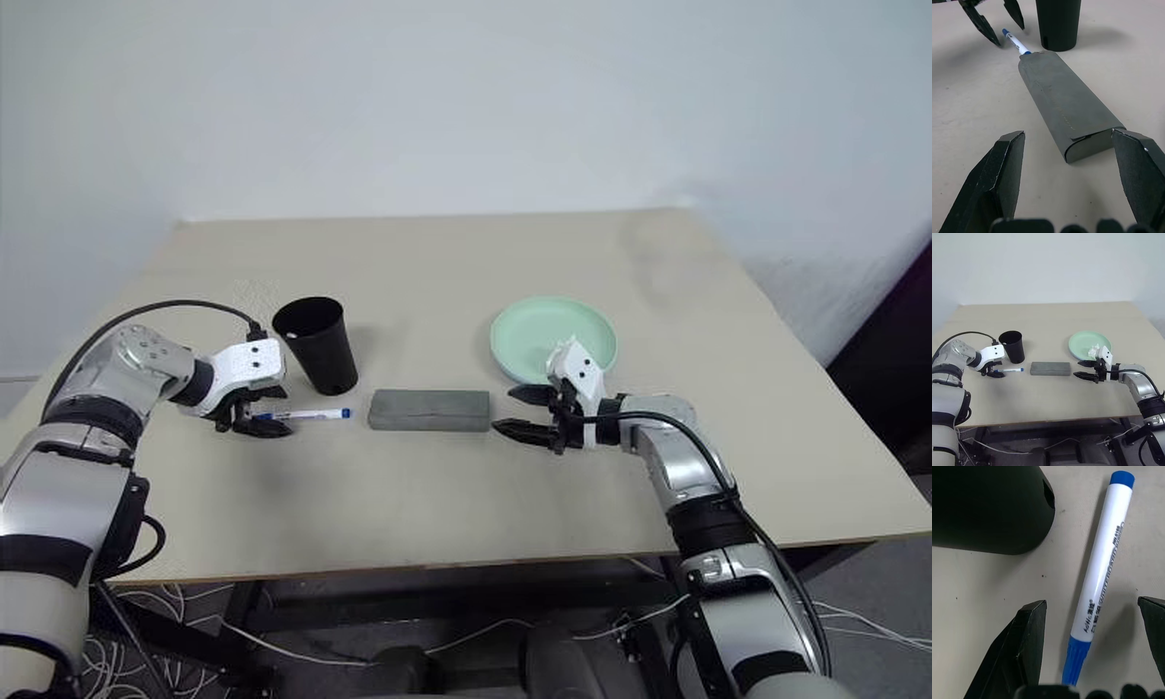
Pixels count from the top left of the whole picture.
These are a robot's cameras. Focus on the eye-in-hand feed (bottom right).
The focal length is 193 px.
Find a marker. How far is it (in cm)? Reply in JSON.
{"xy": [1102, 570], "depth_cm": 10.4}
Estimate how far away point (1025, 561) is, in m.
0.13
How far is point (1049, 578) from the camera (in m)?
0.13
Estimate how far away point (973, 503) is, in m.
0.07
